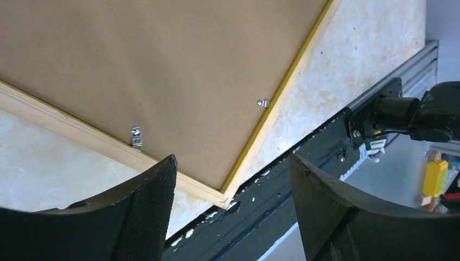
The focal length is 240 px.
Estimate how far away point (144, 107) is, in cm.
21.7
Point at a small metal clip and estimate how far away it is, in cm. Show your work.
Position in the image: (136, 129)
Opposite edges: (136, 126), (136, 148)
Size in pixels = 148 - 126 = 22 px
True size ≈ 2.1 cm
Distance from the camera = focal length * true size / size in pixels = 240 * 2.1 / 22 = 22.9 cm
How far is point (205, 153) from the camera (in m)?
0.264
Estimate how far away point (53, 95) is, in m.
0.178
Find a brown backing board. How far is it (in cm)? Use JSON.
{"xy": [165, 66], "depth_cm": 22.1}
